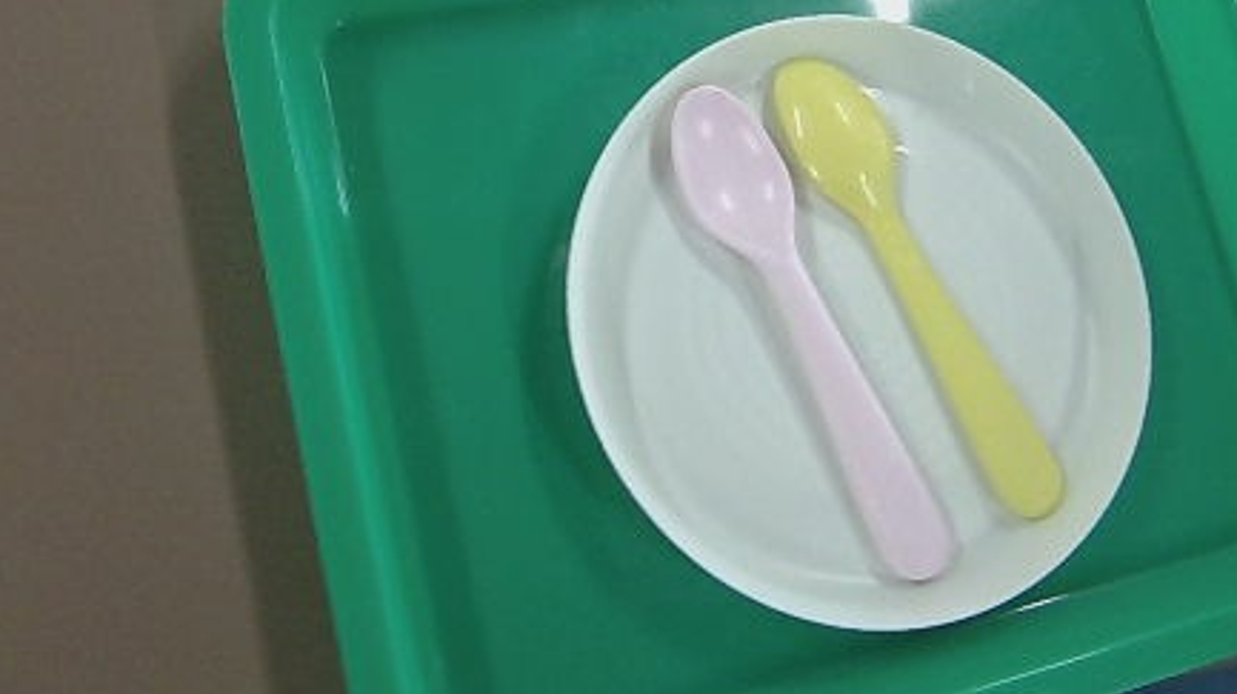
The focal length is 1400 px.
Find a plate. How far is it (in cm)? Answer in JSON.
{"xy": [692, 392], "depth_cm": 38.6}
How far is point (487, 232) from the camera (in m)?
0.390
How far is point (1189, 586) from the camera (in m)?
0.410
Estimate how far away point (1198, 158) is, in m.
0.460
